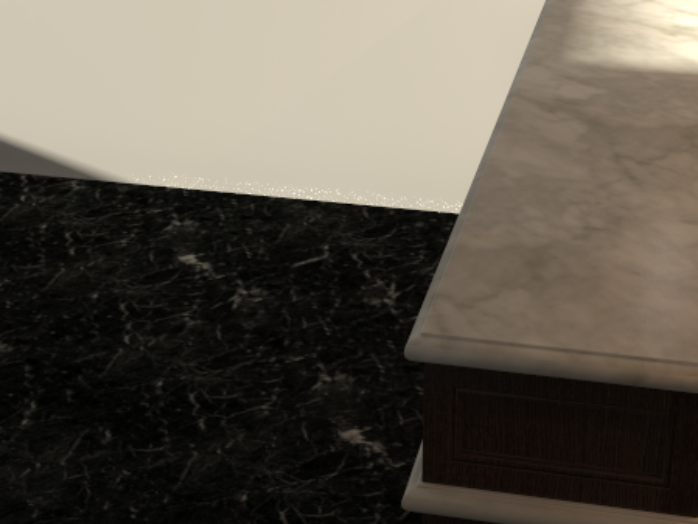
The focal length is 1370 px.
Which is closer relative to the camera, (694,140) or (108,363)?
(694,140)

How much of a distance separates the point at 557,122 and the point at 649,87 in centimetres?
24

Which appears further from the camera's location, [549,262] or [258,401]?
[258,401]

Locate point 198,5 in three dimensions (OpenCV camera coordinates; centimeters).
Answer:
(-49, -82, 437)

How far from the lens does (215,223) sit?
4396 mm

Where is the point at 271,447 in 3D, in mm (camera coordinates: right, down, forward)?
(-179, 426, 3231)

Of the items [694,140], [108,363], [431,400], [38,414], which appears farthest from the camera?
[108,363]

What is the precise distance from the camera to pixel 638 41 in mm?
2401

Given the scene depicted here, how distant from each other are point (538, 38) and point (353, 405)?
1.27 m

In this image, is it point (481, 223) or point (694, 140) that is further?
point (694, 140)

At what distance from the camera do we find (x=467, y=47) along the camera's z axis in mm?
4225

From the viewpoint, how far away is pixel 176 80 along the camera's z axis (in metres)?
4.50

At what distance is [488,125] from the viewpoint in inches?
170

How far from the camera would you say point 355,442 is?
325 centimetres

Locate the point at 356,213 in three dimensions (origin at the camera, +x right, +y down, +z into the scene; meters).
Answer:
(0.03, -0.16, 4.47)

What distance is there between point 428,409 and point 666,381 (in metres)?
0.25

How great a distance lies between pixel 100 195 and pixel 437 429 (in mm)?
3293

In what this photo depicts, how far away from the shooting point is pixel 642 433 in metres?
1.43

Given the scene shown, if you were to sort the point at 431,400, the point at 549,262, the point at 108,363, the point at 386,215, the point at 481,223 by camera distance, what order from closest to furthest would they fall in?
the point at 431,400 < the point at 549,262 < the point at 481,223 < the point at 108,363 < the point at 386,215

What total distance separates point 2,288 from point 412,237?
1246 millimetres

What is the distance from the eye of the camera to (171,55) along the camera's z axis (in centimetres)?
447

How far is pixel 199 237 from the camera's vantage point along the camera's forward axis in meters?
4.30

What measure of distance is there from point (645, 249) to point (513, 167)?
293mm
